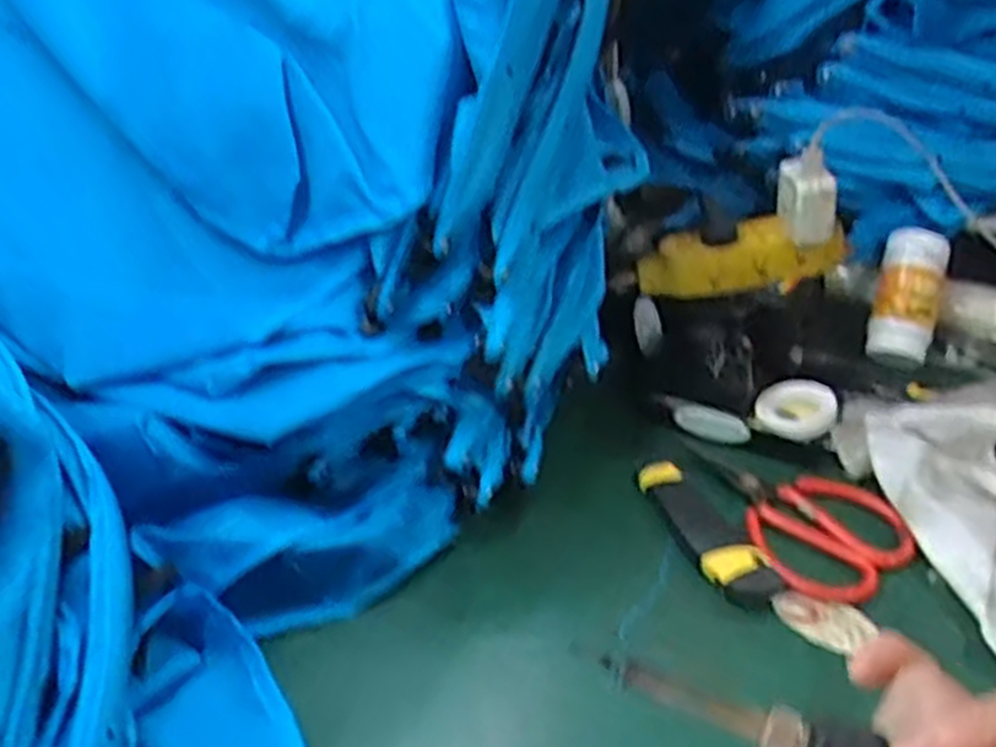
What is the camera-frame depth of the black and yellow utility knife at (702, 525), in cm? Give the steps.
Opposite edges: (650, 462), (766, 607)
Real size parallel to the image plane ~ 13.0 cm
Size in pixels = sqrt((766 - 650)**2 + (607 - 462)**2) = 186 px
Focal length ~ 950 px
Distance from the camera = focal length * real size / size in pixels = 950 * 13.0 / 186 = 66.4 cm
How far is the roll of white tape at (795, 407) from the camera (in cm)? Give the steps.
Opposite edges: (752, 410), (839, 410)
Real size parallel to the image plane ~ 6.8 cm
Size in pixels = 839 - 752 = 87 px
Distance from the camera = focal length * real size / size in pixels = 950 * 6.8 / 87 = 74.3 cm
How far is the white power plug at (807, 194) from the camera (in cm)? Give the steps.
Opposite edges: (813, 141), (813, 246)
Real size parallel to the image plane ~ 8.1 cm
Size in pixels = 246 - 141 = 105 px
Distance from the camera = focal length * real size / size in pixels = 950 * 8.1 / 105 = 73.3 cm
